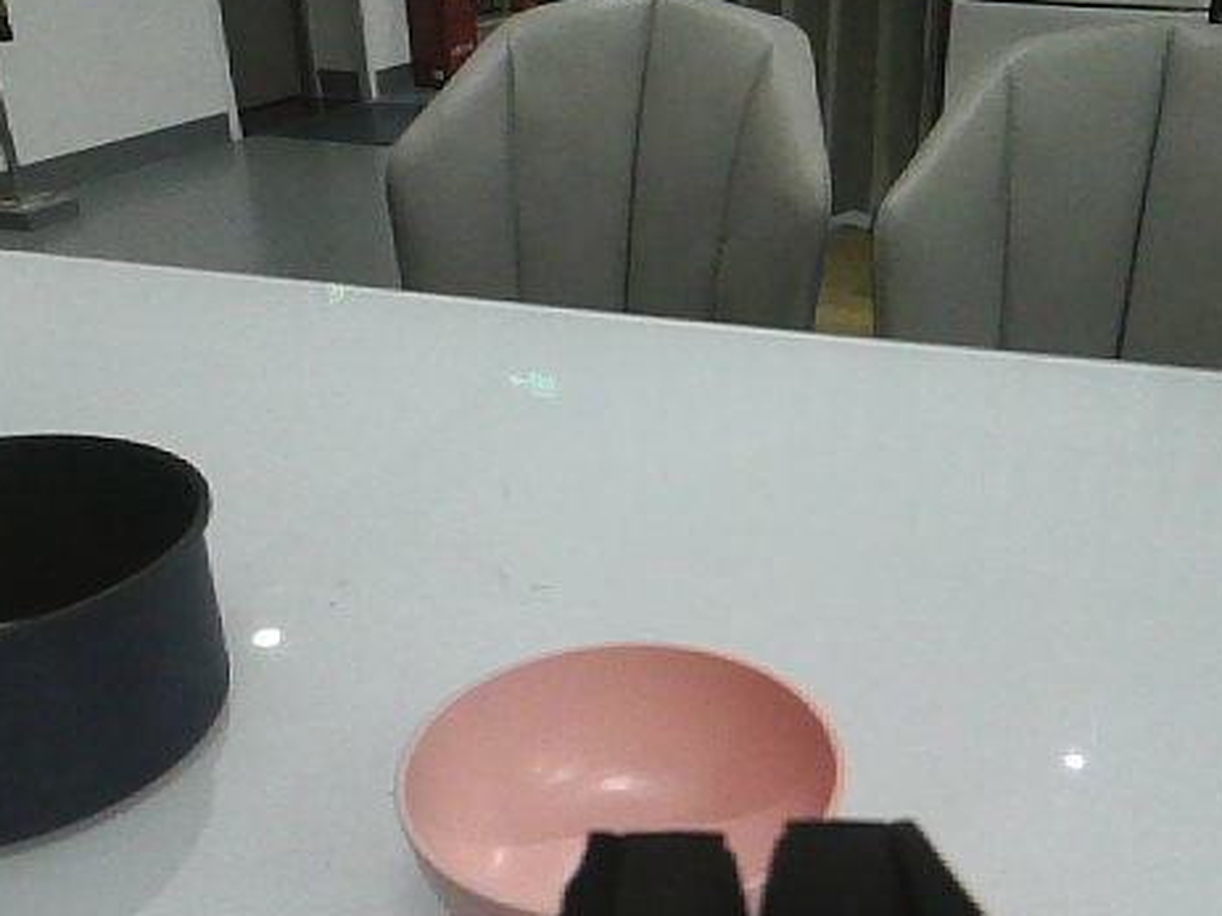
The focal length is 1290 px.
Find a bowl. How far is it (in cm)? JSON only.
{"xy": [616, 737], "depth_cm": 44.7}
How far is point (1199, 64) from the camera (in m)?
1.166
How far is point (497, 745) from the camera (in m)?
0.425
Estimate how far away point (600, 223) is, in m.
1.355
